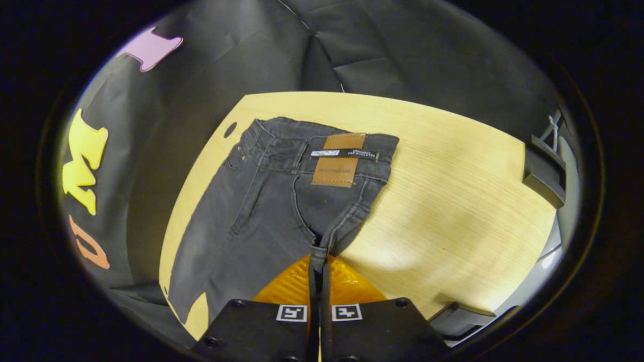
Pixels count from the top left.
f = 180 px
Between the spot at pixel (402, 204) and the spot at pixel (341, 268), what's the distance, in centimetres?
Around 7 centimetres, point to point.
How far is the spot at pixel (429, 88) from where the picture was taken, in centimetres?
Approximately 54 centimetres.
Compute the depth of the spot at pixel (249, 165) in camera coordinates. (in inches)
Maybe 10 inches.
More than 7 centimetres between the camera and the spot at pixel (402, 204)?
yep
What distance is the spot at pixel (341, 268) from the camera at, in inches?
That's 4 inches.
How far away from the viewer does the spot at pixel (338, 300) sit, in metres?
Depth: 0.07 metres.
